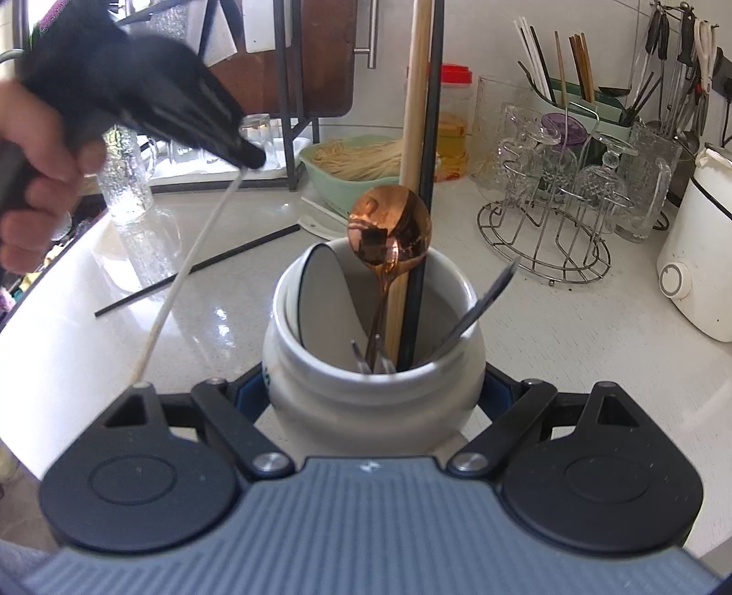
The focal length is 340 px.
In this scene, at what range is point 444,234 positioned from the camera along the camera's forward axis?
353 millimetres

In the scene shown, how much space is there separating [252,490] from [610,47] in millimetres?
650

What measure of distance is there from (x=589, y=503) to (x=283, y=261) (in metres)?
0.309

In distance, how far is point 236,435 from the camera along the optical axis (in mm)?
62

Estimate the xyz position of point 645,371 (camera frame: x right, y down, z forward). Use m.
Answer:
(0.236, 0.078, 0.212)

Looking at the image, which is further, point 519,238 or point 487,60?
point 487,60

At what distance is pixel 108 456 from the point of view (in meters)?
0.044

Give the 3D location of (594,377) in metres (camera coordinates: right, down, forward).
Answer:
(0.174, 0.076, 0.214)

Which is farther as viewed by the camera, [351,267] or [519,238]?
[519,238]

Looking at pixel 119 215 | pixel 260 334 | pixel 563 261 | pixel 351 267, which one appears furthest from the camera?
pixel 119 215

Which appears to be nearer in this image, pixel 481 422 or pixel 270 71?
pixel 481 422

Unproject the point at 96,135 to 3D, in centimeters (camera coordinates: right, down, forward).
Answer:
(-14.0, -7.4, 11.7)

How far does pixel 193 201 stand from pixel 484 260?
38.3 cm

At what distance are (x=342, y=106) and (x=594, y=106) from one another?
35.7 cm

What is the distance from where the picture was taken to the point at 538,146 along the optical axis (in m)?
0.301

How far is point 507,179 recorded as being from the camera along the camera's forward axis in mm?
343

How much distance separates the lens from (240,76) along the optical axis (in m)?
0.409

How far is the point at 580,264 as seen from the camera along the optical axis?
316mm

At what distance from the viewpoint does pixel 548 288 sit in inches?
11.47

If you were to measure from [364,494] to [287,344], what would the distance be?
0.161ft

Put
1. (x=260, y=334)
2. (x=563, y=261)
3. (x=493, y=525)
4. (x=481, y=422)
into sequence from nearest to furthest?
(x=493, y=525) → (x=481, y=422) → (x=260, y=334) → (x=563, y=261)

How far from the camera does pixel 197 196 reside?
427 mm

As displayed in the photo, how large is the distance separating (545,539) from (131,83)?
0.196 metres
